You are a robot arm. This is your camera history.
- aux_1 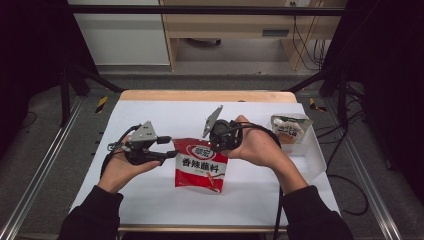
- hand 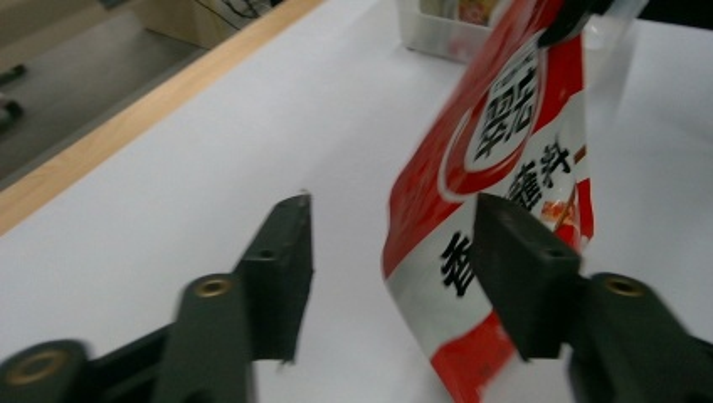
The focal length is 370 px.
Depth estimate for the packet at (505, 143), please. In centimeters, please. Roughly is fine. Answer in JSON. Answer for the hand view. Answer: {"answer_cm": 16}
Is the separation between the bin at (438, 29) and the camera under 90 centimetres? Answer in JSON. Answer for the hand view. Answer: {"answer": true}
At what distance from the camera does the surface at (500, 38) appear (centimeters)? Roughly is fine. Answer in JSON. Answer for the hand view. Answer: {"answer_cm": 13}
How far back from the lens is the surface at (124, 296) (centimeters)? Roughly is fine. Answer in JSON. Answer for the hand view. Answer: {"answer_cm": 26}
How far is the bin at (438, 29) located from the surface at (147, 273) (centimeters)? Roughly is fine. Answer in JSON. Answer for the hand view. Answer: {"answer_cm": 36}
